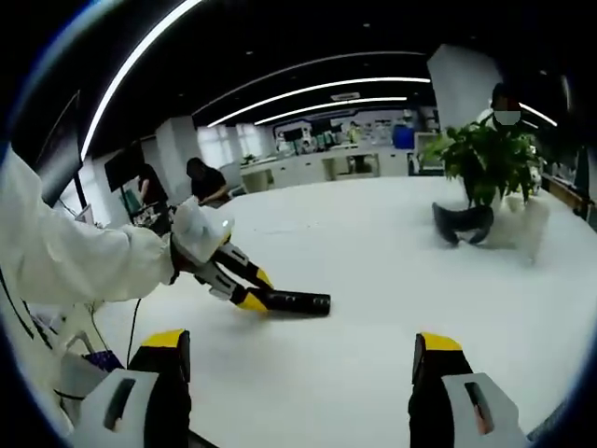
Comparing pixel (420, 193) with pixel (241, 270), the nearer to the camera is pixel (241, 270).
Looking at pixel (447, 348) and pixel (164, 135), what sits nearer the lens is pixel (447, 348).
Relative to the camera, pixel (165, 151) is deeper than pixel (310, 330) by 105 inches.
